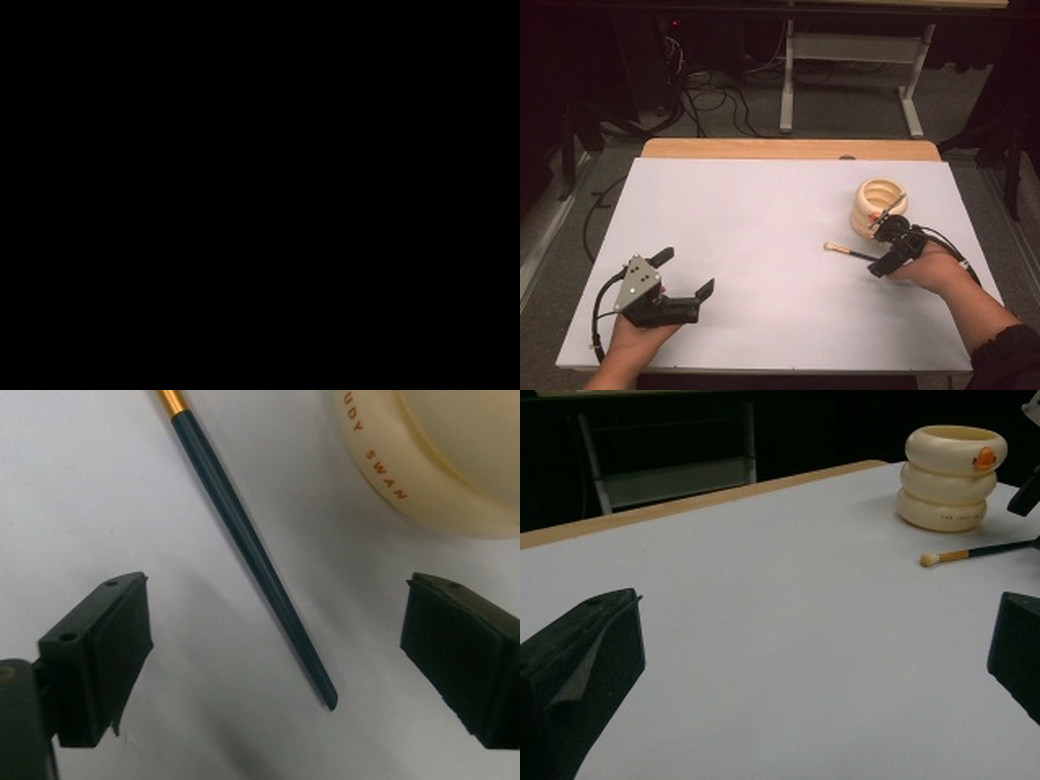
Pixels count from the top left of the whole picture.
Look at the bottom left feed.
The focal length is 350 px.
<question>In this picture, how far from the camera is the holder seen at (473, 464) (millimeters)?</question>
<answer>Approximately 75 mm</answer>
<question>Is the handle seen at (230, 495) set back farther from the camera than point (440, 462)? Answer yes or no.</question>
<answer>Yes</answer>
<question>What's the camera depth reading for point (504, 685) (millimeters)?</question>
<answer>Approximately 67 mm</answer>
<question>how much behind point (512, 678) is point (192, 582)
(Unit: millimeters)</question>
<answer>Approximately 52 mm</answer>
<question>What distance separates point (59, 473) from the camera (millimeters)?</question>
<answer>Approximately 111 mm</answer>
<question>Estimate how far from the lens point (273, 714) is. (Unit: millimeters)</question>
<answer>Approximately 124 mm</answer>
